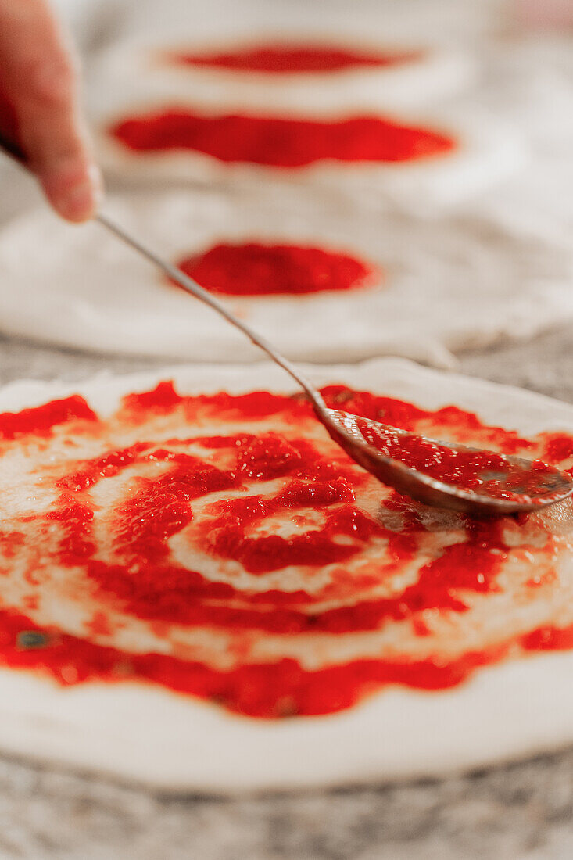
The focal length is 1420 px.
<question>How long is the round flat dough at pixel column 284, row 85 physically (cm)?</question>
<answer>27.8 cm</answer>
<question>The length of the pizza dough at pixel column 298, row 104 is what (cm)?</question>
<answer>30.2 cm</answer>
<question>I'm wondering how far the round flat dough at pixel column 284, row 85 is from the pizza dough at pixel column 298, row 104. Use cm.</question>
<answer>2.5 cm</answer>
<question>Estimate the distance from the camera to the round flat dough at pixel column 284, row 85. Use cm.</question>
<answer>100.6 cm</answer>
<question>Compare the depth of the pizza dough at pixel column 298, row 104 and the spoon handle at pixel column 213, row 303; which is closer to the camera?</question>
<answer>the spoon handle</answer>
